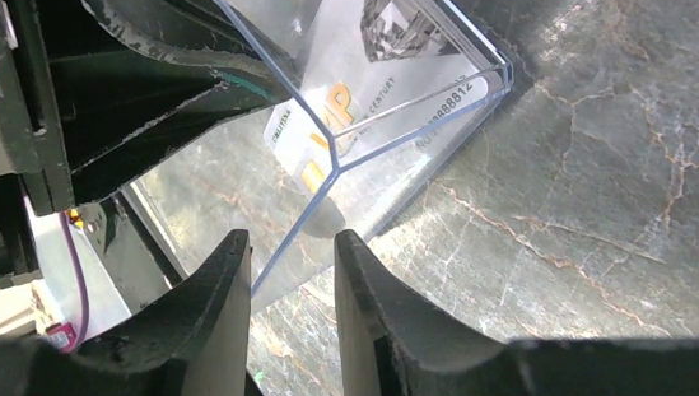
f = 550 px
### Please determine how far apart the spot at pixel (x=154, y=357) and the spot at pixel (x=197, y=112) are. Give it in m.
About 0.105 m.

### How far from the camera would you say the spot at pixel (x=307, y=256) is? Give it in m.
About 0.235 m.

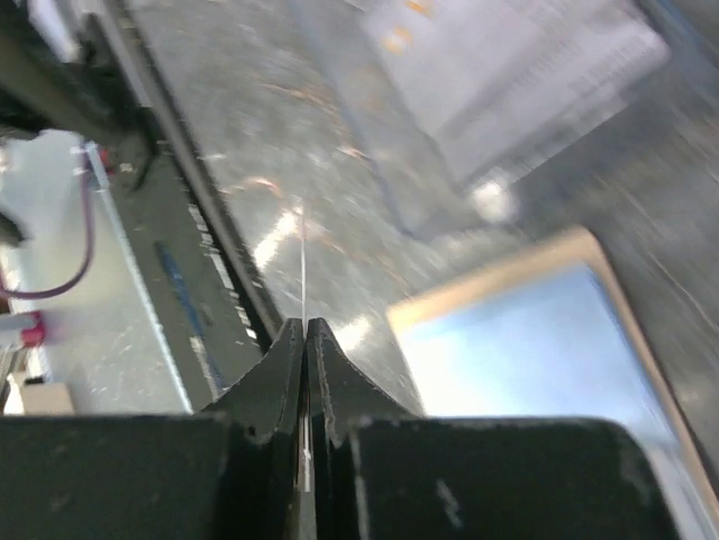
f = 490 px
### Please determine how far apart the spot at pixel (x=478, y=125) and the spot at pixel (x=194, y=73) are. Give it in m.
About 0.246 m.

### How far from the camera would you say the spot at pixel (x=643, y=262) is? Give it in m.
About 0.186 m.

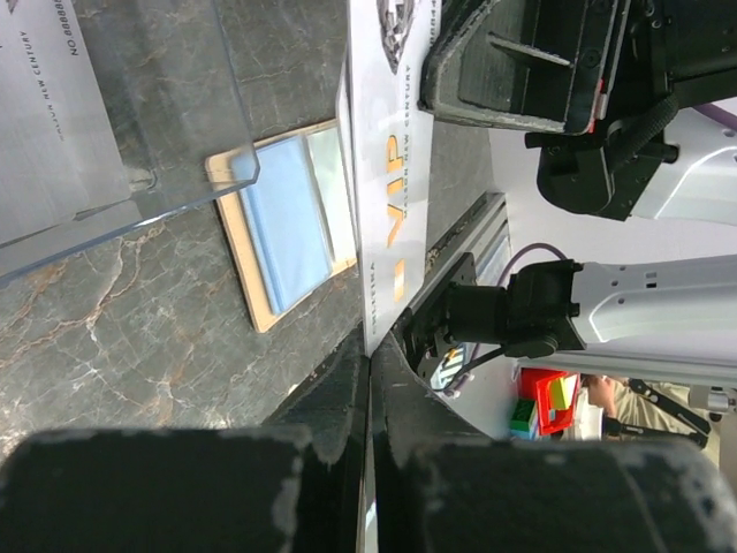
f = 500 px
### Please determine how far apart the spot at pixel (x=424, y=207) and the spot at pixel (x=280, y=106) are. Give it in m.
About 0.204 m.

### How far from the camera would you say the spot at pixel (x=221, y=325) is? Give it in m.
About 0.275 m.

